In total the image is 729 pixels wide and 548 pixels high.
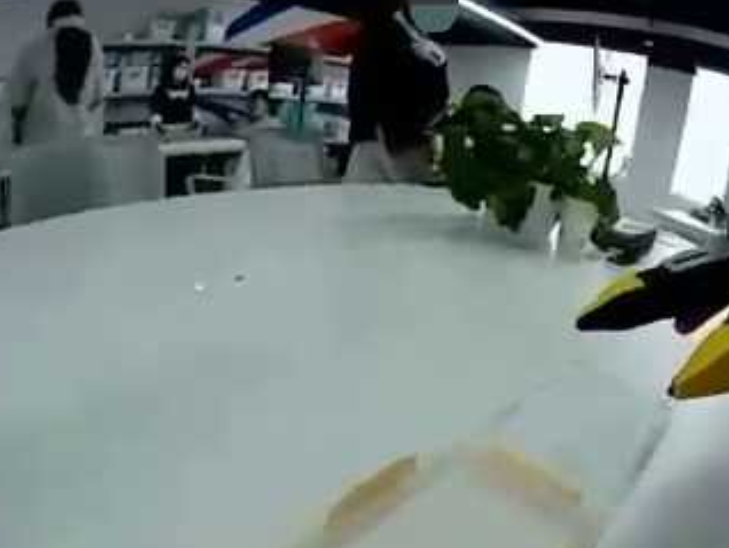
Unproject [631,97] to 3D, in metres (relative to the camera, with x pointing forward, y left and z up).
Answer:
(5.172, -3.175, 2.408)

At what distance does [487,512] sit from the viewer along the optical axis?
231 millimetres

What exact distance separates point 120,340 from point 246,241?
1.130ft

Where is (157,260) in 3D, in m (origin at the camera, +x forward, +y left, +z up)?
(0.611, 0.277, 0.030)

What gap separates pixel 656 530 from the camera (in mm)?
216

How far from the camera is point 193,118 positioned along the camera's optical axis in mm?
4173

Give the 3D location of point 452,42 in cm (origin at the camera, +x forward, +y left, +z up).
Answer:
(653.1, -114.5, 348.3)

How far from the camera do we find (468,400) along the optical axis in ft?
1.125

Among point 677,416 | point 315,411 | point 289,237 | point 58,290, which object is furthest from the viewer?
point 289,237

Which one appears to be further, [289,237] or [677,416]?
[289,237]

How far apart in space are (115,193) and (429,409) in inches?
50.99

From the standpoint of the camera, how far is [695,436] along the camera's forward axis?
1.048 ft

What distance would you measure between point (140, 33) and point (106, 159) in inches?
177.76

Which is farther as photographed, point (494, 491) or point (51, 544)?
point (494, 491)

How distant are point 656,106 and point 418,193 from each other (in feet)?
17.361

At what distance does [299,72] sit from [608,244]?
418.3 cm

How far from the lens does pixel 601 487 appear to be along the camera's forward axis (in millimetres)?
254

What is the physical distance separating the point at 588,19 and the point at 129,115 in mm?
5351

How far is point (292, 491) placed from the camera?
238mm

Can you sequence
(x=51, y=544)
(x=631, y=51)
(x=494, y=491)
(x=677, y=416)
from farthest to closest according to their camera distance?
(x=631, y=51), (x=677, y=416), (x=494, y=491), (x=51, y=544)

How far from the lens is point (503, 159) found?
834 millimetres

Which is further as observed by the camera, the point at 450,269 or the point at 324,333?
the point at 450,269

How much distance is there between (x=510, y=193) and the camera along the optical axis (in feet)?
2.808
